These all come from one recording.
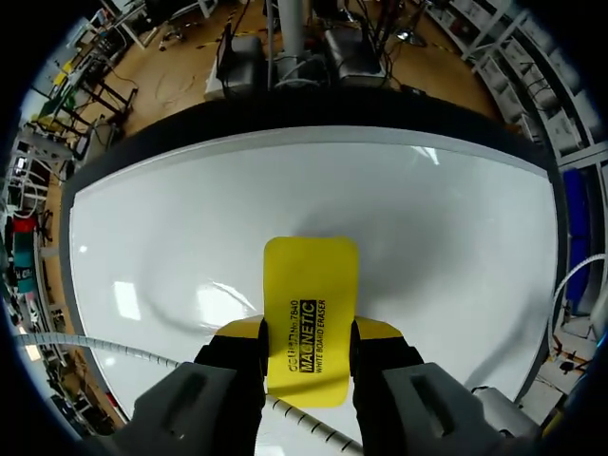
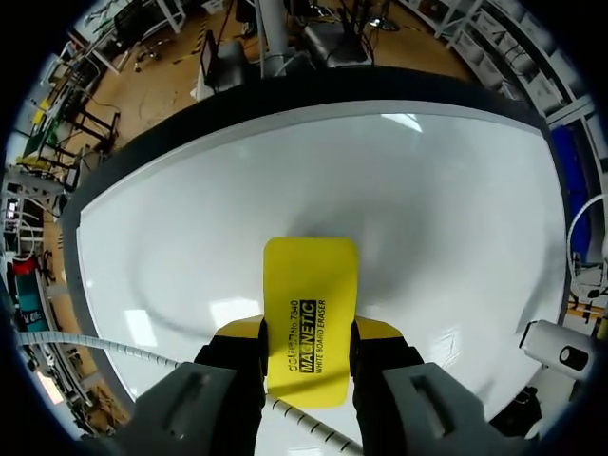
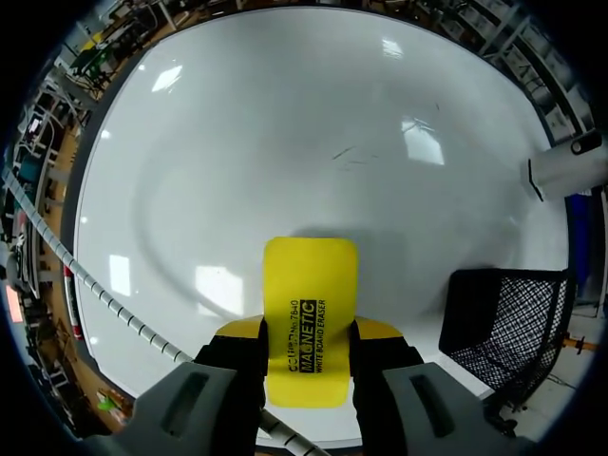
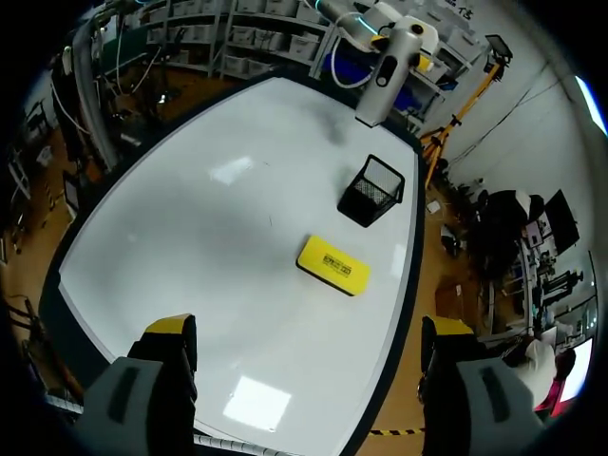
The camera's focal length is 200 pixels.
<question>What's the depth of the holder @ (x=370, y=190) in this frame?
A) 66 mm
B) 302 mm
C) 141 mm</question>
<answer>B)</answer>
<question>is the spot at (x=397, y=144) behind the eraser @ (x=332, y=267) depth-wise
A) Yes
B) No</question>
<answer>A)</answer>
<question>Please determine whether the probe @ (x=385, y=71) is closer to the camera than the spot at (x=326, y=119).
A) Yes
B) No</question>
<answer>A)</answer>
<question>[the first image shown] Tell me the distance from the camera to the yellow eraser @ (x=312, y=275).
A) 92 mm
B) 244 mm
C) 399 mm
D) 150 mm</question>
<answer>A)</answer>
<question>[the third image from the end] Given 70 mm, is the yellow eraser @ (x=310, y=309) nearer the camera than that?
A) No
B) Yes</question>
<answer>A)</answer>
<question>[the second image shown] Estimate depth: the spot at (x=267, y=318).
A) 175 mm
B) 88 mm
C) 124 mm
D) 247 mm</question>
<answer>B)</answer>
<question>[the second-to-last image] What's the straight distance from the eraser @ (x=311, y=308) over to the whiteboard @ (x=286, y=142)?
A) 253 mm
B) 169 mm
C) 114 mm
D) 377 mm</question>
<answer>C)</answer>
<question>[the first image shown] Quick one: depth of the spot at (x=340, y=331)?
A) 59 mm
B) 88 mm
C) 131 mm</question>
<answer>B)</answer>
